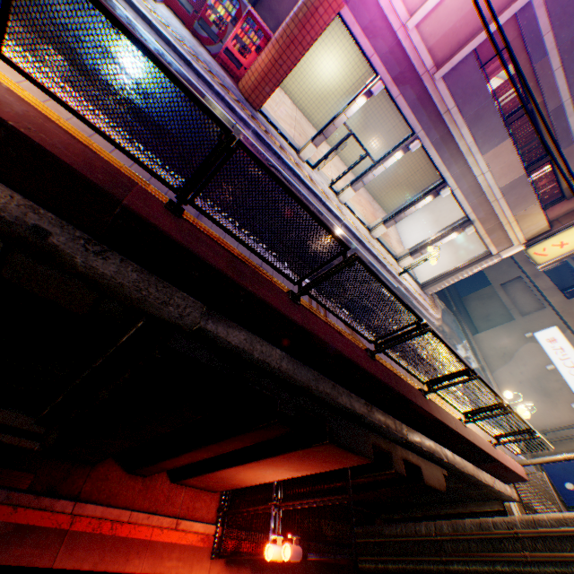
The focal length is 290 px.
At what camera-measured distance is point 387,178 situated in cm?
2103

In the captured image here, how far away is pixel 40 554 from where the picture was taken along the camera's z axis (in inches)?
241

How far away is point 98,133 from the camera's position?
11.1 feet

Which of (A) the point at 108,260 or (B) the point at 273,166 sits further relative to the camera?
(B) the point at 273,166

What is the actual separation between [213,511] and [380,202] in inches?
840

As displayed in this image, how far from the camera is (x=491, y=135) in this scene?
11.9 m

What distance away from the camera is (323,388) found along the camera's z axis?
5.56 meters

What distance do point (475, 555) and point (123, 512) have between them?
10.9 m

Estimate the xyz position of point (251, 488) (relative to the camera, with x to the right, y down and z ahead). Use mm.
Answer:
(-1150, 6539, 9320)

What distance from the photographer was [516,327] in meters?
22.6

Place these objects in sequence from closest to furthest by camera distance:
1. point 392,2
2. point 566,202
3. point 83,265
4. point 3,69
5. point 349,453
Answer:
1. point 83,265
2. point 3,69
3. point 349,453
4. point 392,2
5. point 566,202

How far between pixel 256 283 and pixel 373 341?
3.01 metres

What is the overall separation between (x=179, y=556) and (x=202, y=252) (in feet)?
29.3

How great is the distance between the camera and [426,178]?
20891 mm

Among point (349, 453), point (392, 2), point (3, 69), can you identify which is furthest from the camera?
point (392, 2)

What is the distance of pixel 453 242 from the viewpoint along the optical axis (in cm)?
1859

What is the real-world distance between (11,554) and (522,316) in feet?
98.6

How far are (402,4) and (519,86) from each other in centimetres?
648

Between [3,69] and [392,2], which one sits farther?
[392,2]

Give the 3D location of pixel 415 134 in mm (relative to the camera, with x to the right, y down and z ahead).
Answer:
(5500, -6535, 12266)

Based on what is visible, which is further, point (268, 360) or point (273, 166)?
point (273, 166)

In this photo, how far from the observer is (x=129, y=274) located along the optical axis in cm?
376

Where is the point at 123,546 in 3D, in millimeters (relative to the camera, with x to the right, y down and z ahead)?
(-4055, 6432, 7109)
